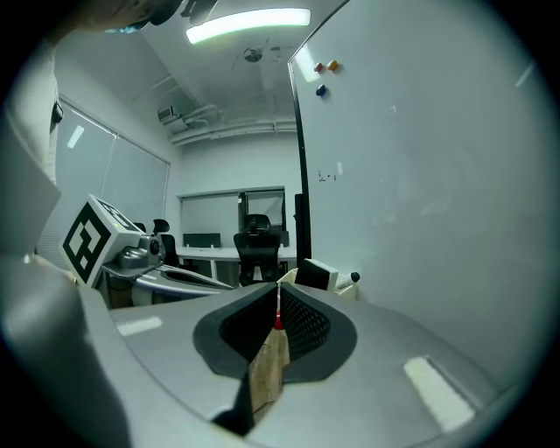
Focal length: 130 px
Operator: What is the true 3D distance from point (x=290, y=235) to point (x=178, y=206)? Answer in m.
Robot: 2.30 m
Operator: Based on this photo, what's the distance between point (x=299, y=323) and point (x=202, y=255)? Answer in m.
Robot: 1.92 m
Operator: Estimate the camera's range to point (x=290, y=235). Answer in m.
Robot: 2.21 m
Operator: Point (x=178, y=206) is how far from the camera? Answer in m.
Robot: 2.29 m
